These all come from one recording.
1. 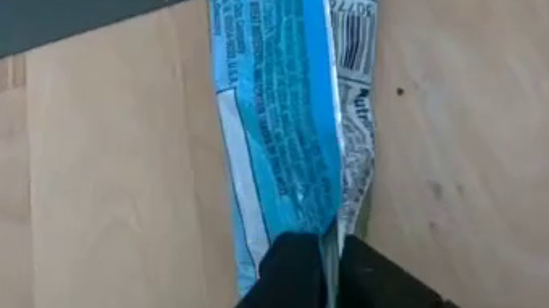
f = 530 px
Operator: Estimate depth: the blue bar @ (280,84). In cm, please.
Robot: 11 cm
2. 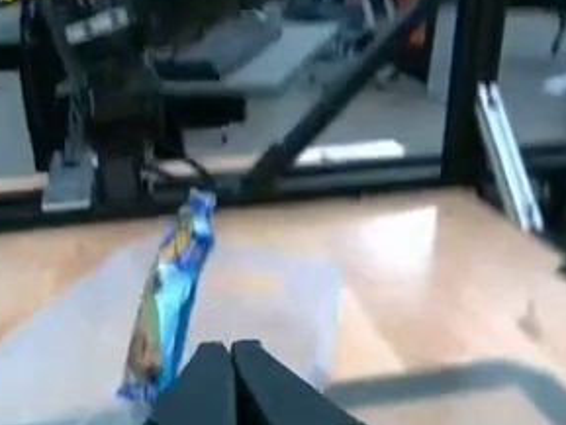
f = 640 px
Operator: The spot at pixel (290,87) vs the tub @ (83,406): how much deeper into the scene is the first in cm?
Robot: 67 cm
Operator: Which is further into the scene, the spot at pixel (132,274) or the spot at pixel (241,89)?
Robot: The spot at pixel (241,89)
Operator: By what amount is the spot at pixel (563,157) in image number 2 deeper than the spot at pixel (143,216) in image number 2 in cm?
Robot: 14 cm
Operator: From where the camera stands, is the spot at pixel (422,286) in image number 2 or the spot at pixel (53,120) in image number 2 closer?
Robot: The spot at pixel (422,286) in image number 2
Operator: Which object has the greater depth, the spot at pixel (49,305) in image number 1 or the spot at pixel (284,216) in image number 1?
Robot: The spot at pixel (49,305) in image number 1
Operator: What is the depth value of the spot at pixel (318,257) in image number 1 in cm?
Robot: 9 cm
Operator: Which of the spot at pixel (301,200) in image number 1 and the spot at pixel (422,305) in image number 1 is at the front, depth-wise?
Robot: The spot at pixel (422,305) in image number 1
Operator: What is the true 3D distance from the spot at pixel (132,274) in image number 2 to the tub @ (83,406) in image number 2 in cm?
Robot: 9 cm
